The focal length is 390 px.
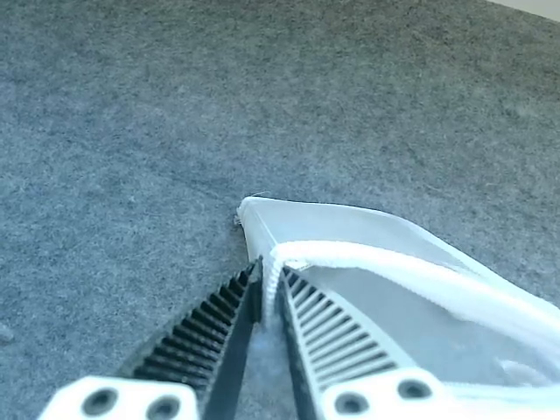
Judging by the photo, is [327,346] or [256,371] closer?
[327,346]

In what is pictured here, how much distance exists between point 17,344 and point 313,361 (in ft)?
0.87

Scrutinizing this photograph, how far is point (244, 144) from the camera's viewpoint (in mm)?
332

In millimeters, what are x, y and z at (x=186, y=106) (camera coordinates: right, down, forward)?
(-82, -91, 341)

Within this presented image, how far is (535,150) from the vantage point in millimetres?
348

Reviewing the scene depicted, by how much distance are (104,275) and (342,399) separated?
0.26 m

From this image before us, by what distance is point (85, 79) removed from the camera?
0.34 m

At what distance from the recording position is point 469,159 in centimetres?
34.1

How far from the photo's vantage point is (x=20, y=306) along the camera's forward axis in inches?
10.88

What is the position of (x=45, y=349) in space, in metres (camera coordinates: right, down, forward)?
(-0.160, 0.093, 0.268)

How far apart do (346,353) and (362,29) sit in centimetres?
36.3

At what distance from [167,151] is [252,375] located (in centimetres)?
18.6

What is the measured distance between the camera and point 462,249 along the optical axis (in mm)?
311

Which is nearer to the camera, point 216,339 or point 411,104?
point 216,339

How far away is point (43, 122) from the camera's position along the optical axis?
32.7 cm

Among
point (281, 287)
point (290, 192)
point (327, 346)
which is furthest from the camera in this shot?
point (290, 192)

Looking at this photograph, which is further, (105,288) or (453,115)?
(453,115)

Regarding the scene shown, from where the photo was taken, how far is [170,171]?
32.0 centimetres

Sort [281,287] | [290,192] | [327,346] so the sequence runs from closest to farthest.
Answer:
[327,346] → [281,287] → [290,192]

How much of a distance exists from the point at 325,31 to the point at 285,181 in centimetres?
16.3

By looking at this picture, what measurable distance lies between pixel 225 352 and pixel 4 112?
34.0 centimetres

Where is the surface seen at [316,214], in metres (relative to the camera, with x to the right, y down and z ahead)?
(0.026, 0.003, 0.294)

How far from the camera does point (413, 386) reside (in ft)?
0.25
